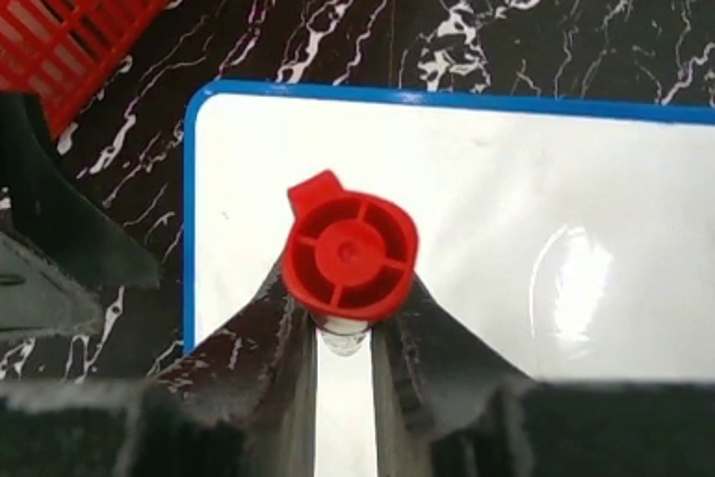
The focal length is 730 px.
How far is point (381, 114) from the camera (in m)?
0.272
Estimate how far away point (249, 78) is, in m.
0.526
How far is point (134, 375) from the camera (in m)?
0.423
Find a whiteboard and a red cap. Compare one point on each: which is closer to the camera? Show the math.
Whiteboard: pixel (610, 242), depth ≈ 24.1 cm
Red cap: pixel (350, 257), depth ≈ 9.3 cm
Depths: 9.3 < 24.1
Closer: red cap
